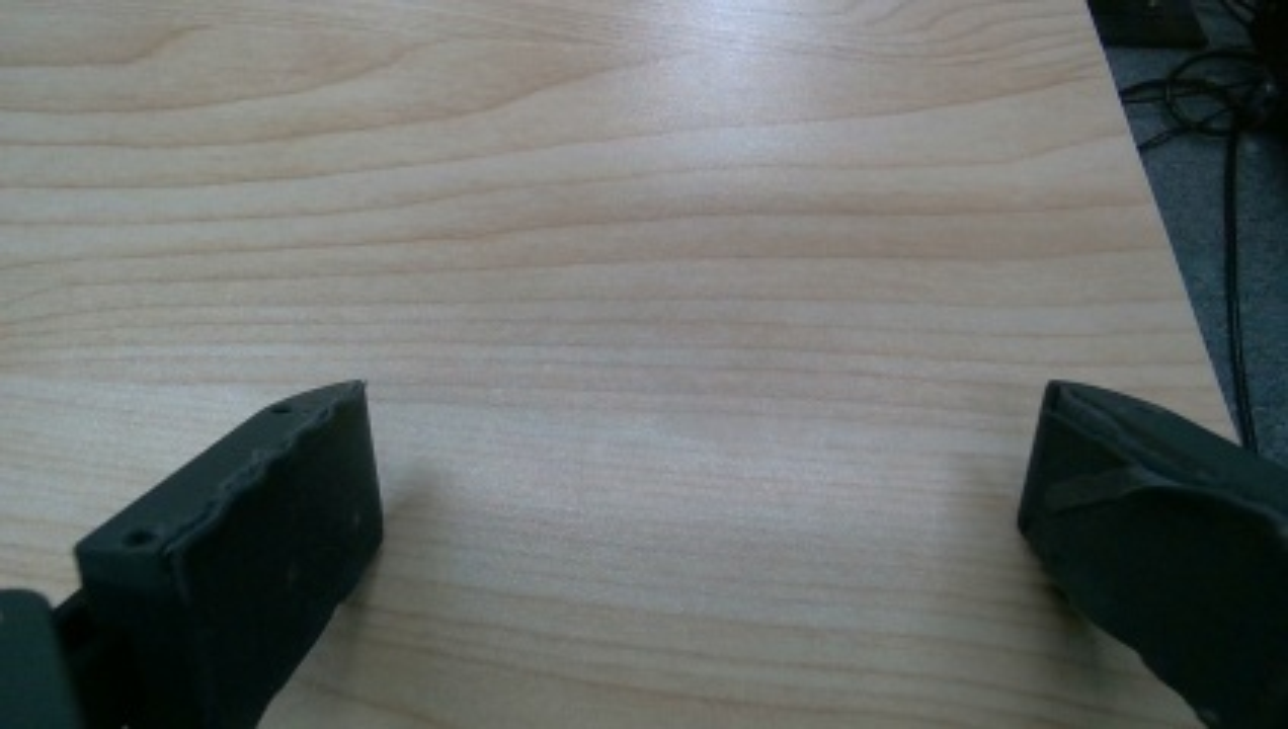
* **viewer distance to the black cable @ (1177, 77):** 46.0 in
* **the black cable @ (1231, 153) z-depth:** 42.9 in
